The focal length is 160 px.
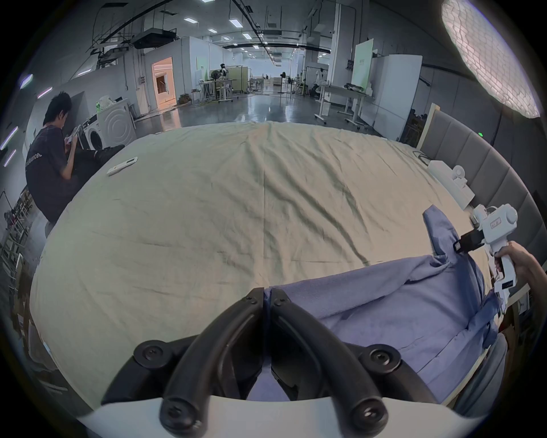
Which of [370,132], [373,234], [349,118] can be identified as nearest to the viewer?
[373,234]

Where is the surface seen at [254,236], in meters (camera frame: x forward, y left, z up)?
(0.266, 0.031, -0.028)

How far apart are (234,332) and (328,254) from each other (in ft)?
0.713

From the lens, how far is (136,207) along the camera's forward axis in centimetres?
30.5

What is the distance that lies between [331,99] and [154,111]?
22.221 ft

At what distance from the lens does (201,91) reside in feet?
14.376

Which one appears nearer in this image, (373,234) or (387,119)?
(373,234)

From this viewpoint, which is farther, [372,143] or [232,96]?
[232,96]

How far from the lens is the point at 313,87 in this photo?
4986 millimetres

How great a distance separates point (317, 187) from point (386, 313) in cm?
29.6

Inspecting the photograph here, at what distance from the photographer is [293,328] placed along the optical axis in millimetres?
64

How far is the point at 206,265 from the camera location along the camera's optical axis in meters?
0.226

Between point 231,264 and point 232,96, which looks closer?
point 231,264

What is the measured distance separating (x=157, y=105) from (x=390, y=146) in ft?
25.724

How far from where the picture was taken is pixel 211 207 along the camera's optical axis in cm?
30.8

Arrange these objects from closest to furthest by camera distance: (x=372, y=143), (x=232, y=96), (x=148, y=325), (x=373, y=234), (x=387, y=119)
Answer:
1. (x=148, y=325)
2. (x=373, y=234)
3. (x=372, y=143)
4. (x=387, y=119)
5. (x=232, y=96)

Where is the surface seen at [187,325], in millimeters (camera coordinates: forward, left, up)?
(164, 114, -139)

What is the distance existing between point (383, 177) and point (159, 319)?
641 millimetres

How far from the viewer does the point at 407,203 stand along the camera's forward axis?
14.06 inches

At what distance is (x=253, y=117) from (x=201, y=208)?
3.170 meters

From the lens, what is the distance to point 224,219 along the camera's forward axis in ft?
0.947

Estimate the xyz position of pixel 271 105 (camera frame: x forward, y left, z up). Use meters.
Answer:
(3.554, 0.051, 2.970)

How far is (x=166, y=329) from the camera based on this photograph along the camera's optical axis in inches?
6.07
